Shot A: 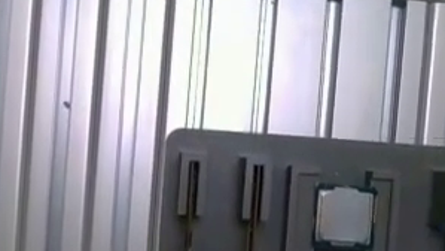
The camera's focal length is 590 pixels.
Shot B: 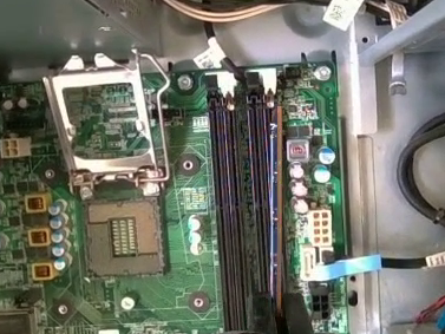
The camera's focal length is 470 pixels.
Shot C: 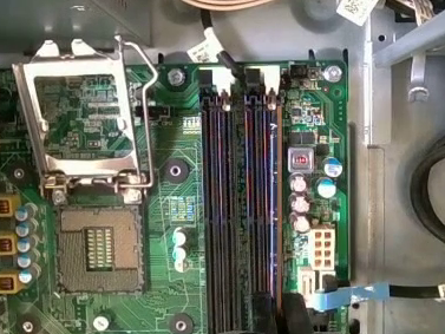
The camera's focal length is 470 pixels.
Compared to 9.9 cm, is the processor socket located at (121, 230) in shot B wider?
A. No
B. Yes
A
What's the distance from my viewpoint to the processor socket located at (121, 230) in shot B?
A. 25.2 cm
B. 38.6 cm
A
